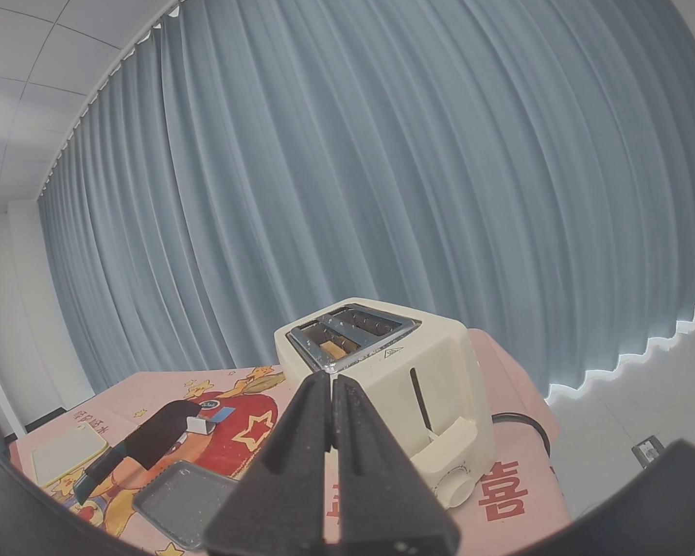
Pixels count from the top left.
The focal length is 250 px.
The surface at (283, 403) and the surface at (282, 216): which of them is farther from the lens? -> The surface at (282, 216)
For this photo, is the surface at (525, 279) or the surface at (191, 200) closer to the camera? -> The surface at (525, 279)
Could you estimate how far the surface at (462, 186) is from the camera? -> ~33.3 inches
